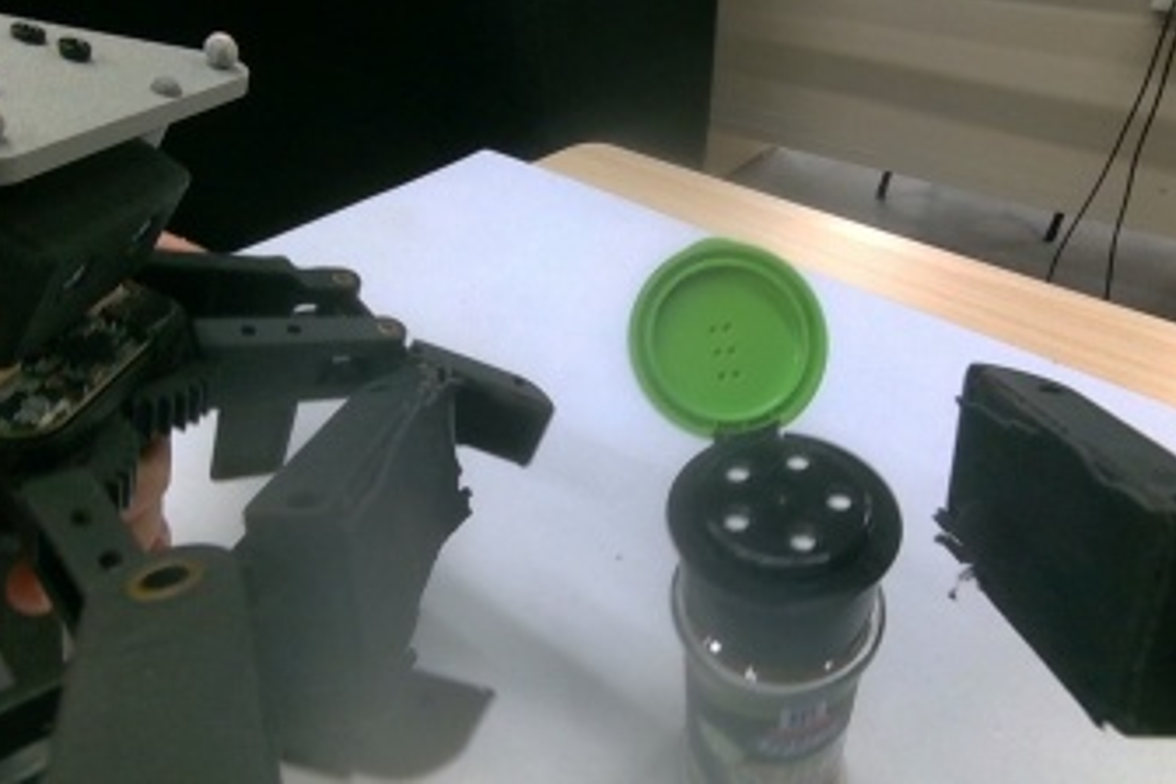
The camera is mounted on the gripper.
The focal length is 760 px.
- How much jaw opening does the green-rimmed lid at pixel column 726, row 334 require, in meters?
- Roughly 0.040 meters.
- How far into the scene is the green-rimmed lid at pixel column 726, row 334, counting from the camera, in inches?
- The camera is 6.3 inches from the green-rimmed lid at pixel column 726, row 334.
